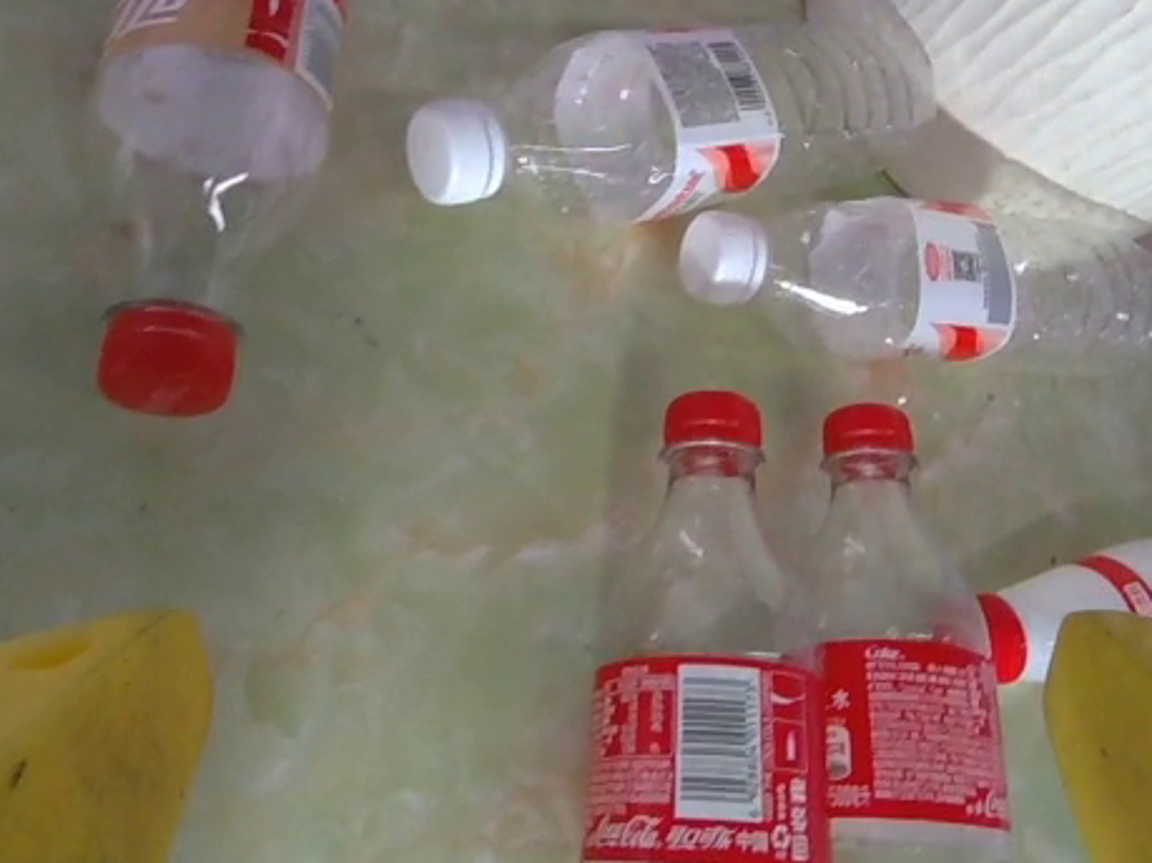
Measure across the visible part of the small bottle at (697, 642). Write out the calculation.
Physical size ≈ 5.4 cm
Opposite edges: (608, 642), (811, 642)
Size in the image = 811 - 608 = 203 px
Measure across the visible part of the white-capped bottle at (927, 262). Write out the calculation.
Physical size ≈ 5.6 cm
Opposite edges: (924, 355), (930, 204)
Size in the image = √((930 - 924)² + (355 - 204)²) = 151 px
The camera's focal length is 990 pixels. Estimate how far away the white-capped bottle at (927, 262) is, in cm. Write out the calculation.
Distance = focal length × physical size / size in the image = 990 × 5.6 / 151 = 36.7 cm
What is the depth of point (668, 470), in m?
0.30
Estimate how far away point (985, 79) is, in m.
0.42
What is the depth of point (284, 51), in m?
0.26
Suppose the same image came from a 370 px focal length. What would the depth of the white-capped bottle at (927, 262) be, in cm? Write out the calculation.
Distance = focal length × physical size / size in the image = 370 × 5.6 / 151 = 13.7 cm
